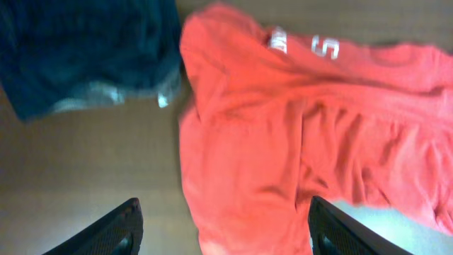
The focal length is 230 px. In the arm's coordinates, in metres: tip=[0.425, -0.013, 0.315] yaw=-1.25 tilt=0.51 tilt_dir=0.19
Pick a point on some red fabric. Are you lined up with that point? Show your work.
Red fabric: pixel (307, 125)
Spot straight below the gripper: (214, 155)
Gap right in the picture ≈ 0.173 m
Gap up in the picture ≈ 0.056 m
Picture right, in the arm's axes = (cos(yaw), sin(yaw)) = (cos(-1.25), sin(-1.25)) = (0.315, -0.949)
Picture up, in the arm's axes = (-sin(yaw), cos(yaw)) = (0.949, 0.315)
Move = gap right × picture right + gap up × picture up = 0.173 × (0.315, -0.949) + 0.056 × (0.949, 0.315) = (0.108, -0.147) m
New position = tip + move = (0.425, -0.013) + (0.108, -0.147) = (0.533, -0.160) m
Distance to move = √(0.108² + (-0.147)²) = 0.182 m
Lined up (within 0.02 m)? 0.182 ≥ 0.02, so no
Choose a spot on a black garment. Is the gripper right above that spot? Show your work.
Black garment: pixel (78, 42)
Spot straight below the gripper: (214, 155)
Gap right in the picture ≈ -0.205 m
Gap up in the picture ≈ 0.170 m
Picture right, in the arm's axes = (cos(yaw), sin(yaw)) = (cos(-1.25), sin(-1.25)) = (0.315, -0.949)
Picture up, in the arm's axes = (-sin(yaw), cos(yaw)) = (0.949, 0.315)
Move = gap right × picture right + gap up × picture up = -0.205 × (0.315, -0.949) + 0.170 × (0.949, 0.315) = (0.097, 0.248) m
New position = tip + move = (0.425, -0.013) + (0.097, 0.248) = (0.522, 0.235) m
Distance to move = √(0.097² + 0.248²) = 0.266 m
Lined up (within 0.02 m)? 0.266 ≥ 0.02, so no
